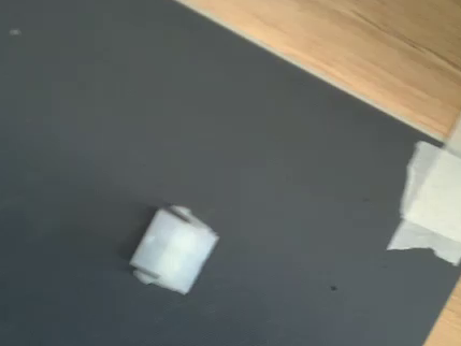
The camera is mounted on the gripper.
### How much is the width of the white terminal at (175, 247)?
2.6 cm

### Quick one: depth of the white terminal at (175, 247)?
25.2 cm

